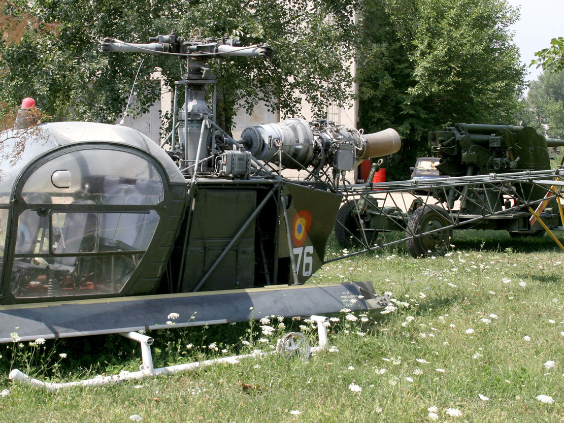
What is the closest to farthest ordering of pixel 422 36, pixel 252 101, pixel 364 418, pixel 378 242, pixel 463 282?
pixel 364 418
pixel 463 282
pixel 378 242
pixel 252 101
pixel 422 36

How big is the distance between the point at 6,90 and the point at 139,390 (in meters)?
8.71

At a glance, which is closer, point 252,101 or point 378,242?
point 378,242

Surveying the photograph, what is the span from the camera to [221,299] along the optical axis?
533 cm

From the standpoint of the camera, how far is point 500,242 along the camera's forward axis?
486 inches

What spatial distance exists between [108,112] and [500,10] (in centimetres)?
2381

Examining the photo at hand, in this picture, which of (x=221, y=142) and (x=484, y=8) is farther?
(x=484, y=8)

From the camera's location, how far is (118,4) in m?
11.7

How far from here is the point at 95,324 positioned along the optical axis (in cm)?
461

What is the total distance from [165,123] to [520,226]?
289 inches

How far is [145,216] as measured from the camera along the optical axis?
16.8 feet

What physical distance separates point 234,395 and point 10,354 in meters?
1.75

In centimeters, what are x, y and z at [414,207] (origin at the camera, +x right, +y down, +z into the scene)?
(212, -6, 1078)

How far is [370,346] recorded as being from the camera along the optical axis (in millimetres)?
5490

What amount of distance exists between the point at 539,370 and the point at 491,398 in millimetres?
730

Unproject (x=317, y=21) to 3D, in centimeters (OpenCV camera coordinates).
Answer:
(65, -353, 1245)

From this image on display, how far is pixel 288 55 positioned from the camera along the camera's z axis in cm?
1228

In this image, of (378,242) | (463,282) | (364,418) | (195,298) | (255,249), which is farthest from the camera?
(378,242)

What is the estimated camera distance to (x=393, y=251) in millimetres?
10549

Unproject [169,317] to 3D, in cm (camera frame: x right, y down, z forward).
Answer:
(-84, 79, 491)

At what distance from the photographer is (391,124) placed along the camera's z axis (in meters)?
29.3

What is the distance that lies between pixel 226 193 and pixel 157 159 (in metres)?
0.80
